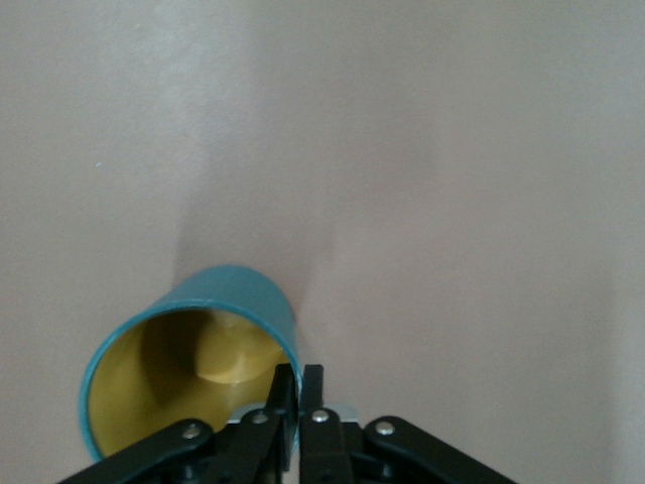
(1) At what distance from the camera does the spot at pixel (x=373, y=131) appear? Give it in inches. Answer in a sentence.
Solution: Seen from the camera, the spot at pixel (x=373, y=131) lies at a depth of 9.0 inches.
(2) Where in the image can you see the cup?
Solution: (x=191, y=348)
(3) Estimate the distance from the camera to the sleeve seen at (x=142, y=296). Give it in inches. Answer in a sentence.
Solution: There isn't a sleeve in this view.
